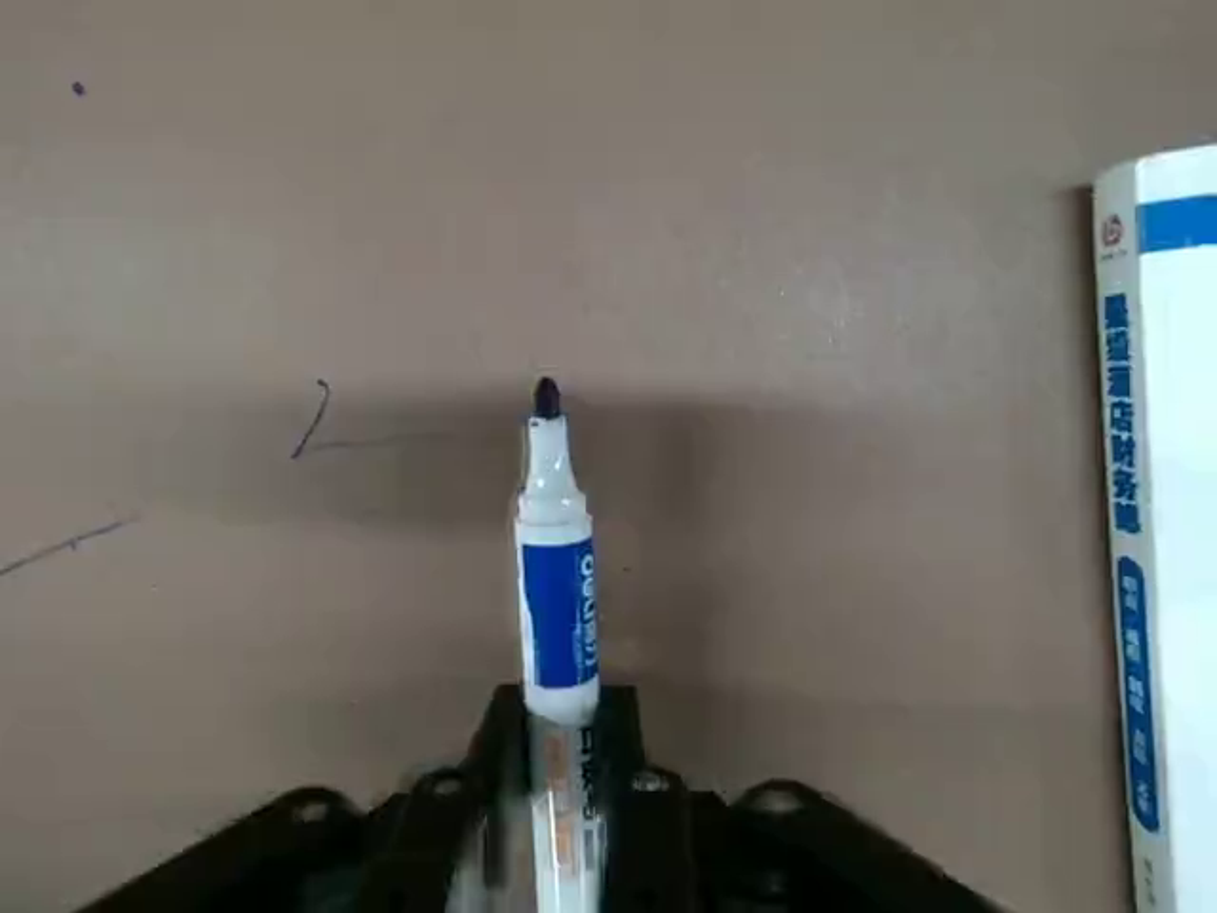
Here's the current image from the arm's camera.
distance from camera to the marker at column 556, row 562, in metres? 0.133m
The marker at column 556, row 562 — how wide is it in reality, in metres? 0.014m
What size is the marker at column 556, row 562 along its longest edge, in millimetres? 65mm
